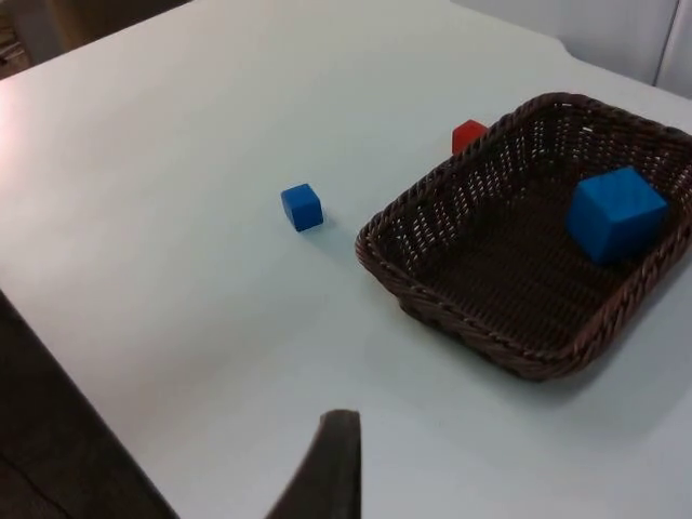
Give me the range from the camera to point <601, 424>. About 0.445 meters.
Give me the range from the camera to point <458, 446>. About 0.440 meters.
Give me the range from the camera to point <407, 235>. About 0.527 meters.
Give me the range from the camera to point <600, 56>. About 0.801 meters.
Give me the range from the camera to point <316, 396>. About 0.476 meters.
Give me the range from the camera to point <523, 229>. About 0.567 meters.
